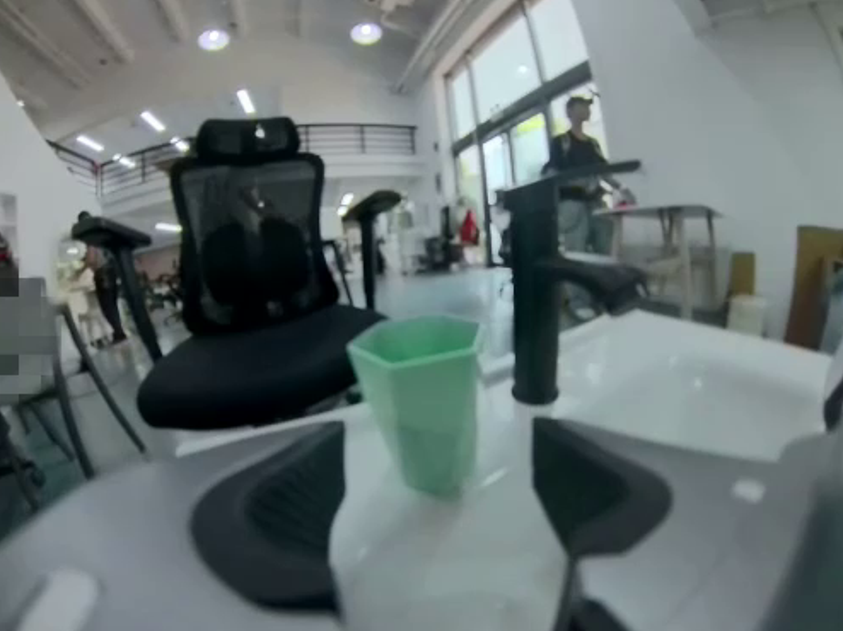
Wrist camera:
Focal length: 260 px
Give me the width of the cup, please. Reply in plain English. The width across the cup works out to 5.3 cm.
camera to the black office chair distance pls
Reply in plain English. Along the camera's viewing axis, the black office chair is 65.8 cm out.
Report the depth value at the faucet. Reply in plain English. In camera coordinates, the faucet has a depth of 17.7 cm.
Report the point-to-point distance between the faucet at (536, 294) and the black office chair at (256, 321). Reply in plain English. The actual distance between the faucet and the black office chair is close to 76.9 cm.
